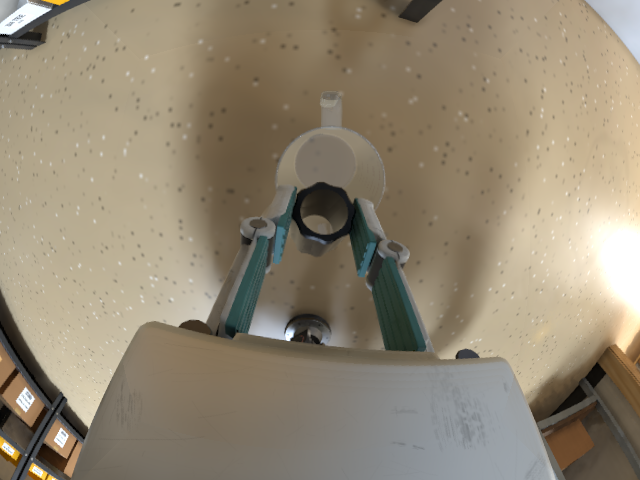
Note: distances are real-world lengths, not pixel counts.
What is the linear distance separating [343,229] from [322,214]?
57 millimetres

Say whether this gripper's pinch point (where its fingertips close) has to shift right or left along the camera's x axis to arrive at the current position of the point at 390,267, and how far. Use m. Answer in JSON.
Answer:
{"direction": "right", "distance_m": 0.030}

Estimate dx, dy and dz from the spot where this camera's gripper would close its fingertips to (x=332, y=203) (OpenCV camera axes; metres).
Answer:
(0.007, -0.013, 0.018)

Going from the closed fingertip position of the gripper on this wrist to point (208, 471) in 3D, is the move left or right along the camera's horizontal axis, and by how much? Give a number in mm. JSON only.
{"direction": "left", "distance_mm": 19}

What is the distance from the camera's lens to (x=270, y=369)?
0.153 feet

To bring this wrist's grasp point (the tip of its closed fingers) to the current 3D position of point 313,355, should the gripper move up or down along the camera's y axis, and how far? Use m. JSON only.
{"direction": "down", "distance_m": 0.037}

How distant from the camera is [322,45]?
1.102ft

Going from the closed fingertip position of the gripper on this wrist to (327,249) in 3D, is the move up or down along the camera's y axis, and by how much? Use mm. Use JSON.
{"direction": "down", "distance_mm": 20}

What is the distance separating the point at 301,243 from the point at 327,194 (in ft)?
0.125

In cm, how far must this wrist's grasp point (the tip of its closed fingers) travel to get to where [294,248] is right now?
30.5

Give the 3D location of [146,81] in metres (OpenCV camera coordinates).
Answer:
(-0.301, -0.275, 0.339)

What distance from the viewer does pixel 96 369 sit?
2.143 feet

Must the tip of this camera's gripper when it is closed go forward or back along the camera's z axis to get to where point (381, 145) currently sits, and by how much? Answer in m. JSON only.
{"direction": "forward", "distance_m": 0.230}

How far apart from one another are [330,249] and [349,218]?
47 millimetres

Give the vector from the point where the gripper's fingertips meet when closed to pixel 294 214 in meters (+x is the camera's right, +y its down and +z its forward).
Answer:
(-0.018, -0.002, -0.007)

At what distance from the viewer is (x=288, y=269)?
0.488 m

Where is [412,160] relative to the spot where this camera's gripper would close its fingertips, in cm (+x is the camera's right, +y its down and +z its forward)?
(15.1, -11.8, 24.0)

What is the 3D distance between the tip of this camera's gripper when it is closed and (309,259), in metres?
0.313

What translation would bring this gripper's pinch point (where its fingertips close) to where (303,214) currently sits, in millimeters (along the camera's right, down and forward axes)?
(-15, -7, 37)

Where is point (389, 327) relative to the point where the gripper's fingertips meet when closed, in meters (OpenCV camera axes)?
(0.027, 0.050, -0.067)
